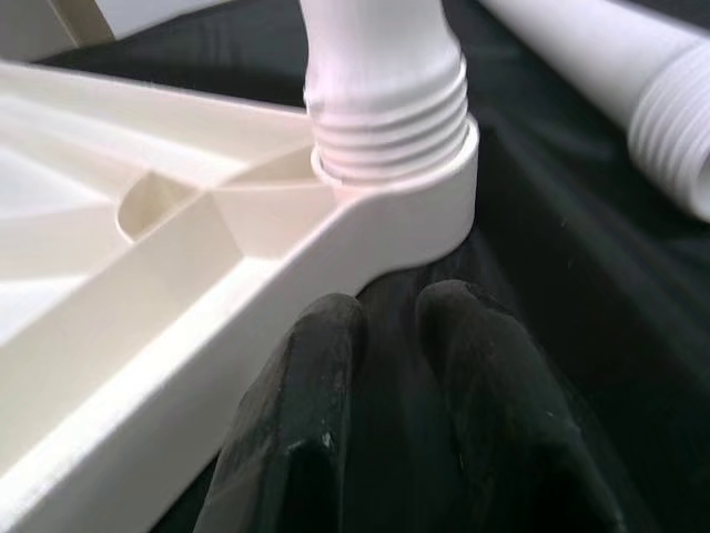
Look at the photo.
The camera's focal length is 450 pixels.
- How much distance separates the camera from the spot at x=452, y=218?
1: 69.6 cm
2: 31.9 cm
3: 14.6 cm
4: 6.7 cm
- 3
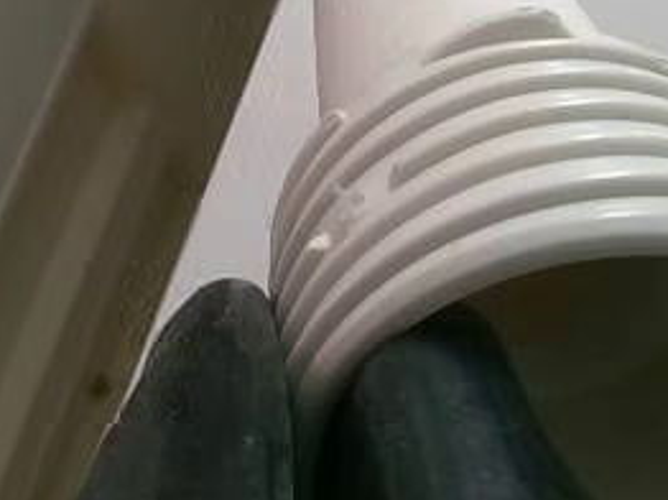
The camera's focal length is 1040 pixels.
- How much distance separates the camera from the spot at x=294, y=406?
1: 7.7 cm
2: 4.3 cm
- 1
